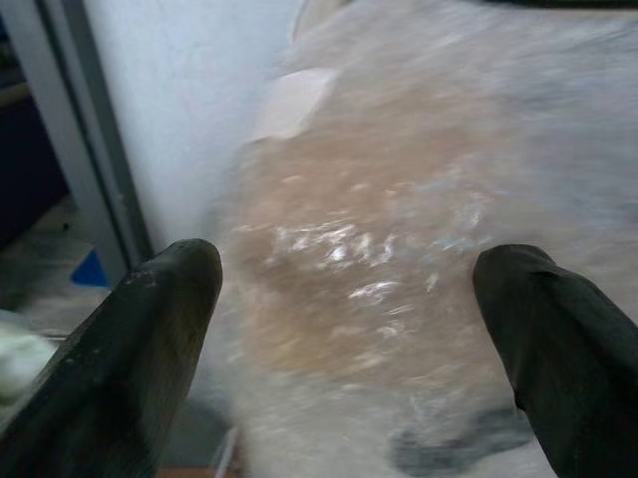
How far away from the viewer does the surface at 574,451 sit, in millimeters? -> 65 millimeters.
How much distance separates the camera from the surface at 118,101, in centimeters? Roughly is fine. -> 61 centimeters.
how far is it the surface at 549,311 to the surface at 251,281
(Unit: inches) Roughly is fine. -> 3 inches.
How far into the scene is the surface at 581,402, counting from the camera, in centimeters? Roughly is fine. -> 6 centimeters.
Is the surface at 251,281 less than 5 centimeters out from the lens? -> Nope.
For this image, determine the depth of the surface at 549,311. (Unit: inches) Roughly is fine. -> 3 inches.
